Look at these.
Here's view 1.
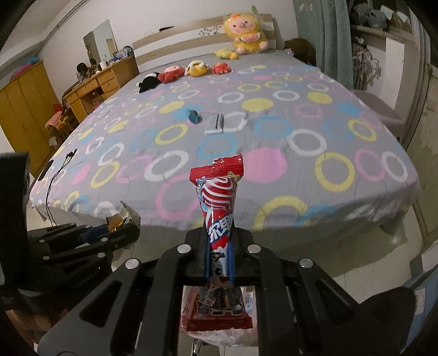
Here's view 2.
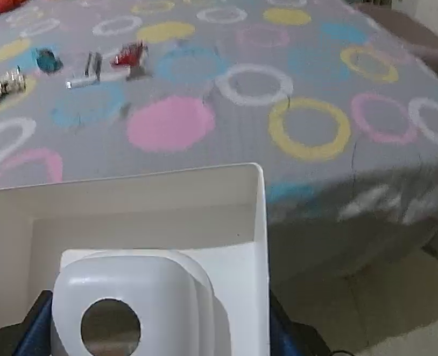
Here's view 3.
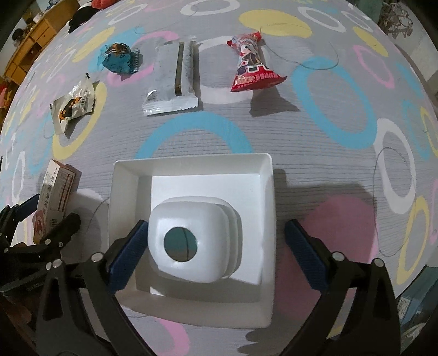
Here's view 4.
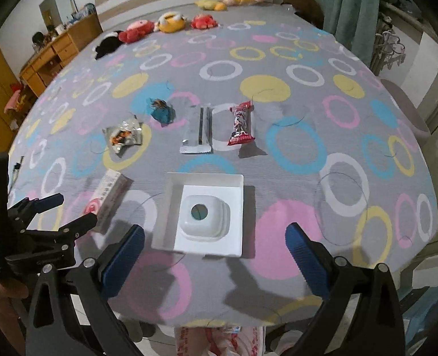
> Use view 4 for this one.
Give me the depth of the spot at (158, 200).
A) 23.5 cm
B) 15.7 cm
A)
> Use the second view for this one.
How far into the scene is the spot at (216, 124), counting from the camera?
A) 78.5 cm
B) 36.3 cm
B)
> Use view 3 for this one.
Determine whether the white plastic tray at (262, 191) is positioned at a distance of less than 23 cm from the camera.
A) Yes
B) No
A)
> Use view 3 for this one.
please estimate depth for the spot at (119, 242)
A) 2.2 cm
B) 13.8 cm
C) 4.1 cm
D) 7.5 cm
D)
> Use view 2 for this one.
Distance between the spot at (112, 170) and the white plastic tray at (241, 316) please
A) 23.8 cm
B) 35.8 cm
A)
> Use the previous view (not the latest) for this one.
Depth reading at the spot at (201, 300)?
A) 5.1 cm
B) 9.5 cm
B)
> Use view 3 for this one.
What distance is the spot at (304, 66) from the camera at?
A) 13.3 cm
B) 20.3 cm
A)
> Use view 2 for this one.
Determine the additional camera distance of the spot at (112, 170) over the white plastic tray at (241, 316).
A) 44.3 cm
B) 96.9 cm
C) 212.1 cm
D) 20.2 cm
D)
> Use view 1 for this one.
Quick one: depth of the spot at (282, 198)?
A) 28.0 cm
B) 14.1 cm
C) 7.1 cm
A)
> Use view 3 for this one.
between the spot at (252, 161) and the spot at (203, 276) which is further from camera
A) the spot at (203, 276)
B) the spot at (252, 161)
B)
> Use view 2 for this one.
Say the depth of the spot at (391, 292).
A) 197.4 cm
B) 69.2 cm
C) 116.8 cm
B)
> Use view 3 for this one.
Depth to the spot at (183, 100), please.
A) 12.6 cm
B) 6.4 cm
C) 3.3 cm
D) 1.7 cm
A)
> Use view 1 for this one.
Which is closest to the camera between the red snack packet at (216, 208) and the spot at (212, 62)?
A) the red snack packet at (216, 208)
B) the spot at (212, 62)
A)
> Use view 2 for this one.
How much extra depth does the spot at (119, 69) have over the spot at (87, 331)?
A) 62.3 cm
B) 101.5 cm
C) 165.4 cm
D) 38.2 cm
D)
